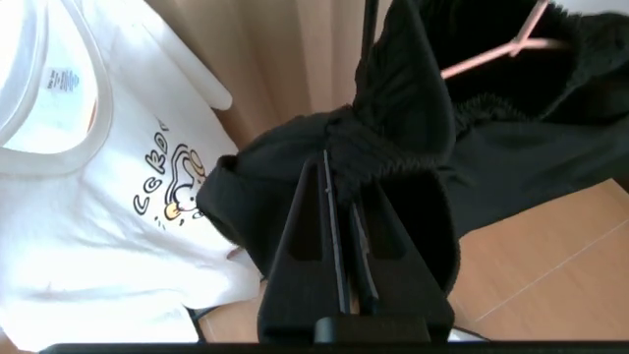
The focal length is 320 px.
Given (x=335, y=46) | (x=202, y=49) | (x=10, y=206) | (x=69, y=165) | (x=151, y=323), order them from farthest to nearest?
1. (x=335, y=46)
2. (x=202, y=49)
3. (x=151, y=323)
4. (x=69, y=165)
5. (x=10, y=206)

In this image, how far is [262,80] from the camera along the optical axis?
855mm

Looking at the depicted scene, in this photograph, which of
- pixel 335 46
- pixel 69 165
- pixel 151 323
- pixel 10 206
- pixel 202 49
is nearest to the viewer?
pixel 10 206

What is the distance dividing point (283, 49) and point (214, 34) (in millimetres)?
188

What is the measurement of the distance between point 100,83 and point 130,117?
0.060 m

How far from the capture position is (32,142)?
28.8 centimetres

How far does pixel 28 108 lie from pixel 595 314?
60.74 inches

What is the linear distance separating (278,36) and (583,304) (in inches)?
51.73

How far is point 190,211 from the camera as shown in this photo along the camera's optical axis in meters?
0.602

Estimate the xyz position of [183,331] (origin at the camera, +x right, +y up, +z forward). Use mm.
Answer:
(-200, -234, 482)

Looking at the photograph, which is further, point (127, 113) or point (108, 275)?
point (127, 113)

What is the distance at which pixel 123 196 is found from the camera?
420 millimetres

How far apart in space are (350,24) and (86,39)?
600mm

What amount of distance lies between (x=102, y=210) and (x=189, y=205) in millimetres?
216

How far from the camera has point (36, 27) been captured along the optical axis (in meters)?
0.304

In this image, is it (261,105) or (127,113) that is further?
(261,105)

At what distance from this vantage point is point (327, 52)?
2.872 ft

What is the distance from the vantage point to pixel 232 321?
3.868 ft

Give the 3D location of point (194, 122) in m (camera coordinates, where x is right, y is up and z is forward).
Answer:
(-0.233, 0.108, 0.616)

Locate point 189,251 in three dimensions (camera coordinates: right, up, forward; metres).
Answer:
(-0.225, -0.132, 0.573)

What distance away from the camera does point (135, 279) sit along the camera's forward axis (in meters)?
0.388

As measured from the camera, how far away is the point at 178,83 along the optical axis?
0.551 meters

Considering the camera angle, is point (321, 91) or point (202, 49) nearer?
point (202, 49)
